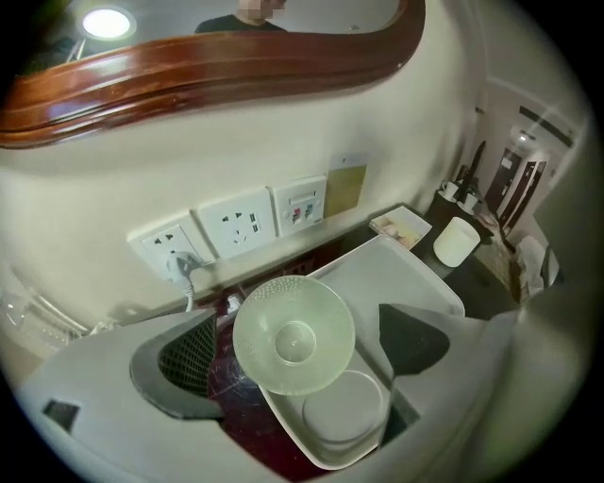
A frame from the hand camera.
measured distance the cream wall at <282, 141> to the surface at <394, 207>: 43.9 cm
the cream wall at <282, 141> distance from viewpoint: 14.8 cm
which farther the surface at <394, 207> vs the surface at <252, 157>: The surface at <394, 207>
